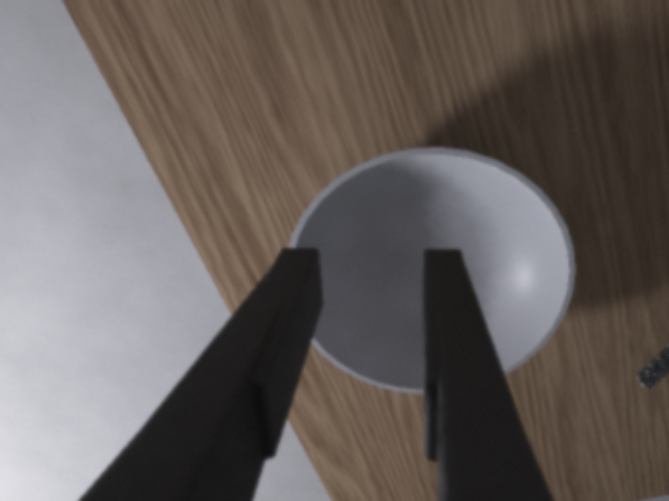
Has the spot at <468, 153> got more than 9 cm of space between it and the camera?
yes

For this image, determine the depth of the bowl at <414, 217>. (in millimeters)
~251 mm

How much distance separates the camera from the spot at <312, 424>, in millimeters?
~351 mm

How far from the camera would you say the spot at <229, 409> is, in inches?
~2.5 in

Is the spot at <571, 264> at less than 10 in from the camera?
yes

